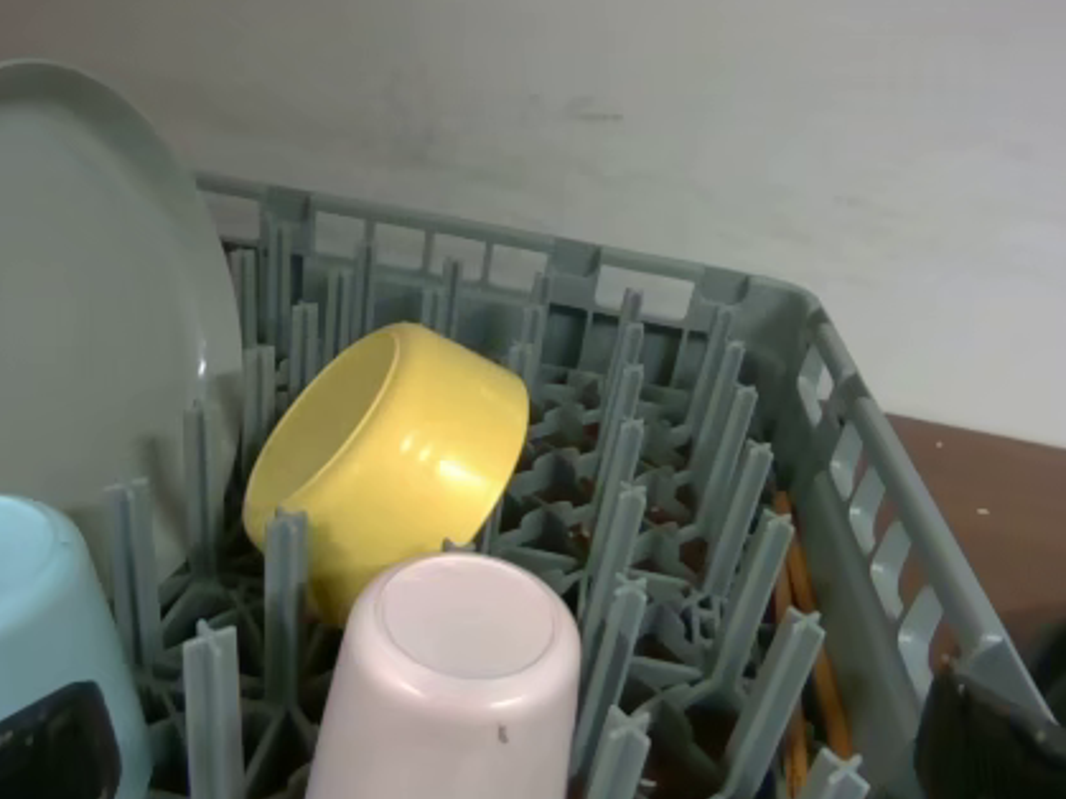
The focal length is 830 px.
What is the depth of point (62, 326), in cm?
31.4
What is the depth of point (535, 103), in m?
0.561
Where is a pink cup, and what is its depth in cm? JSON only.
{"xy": [449, 713], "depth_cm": 17.9}
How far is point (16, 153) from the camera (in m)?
0.291
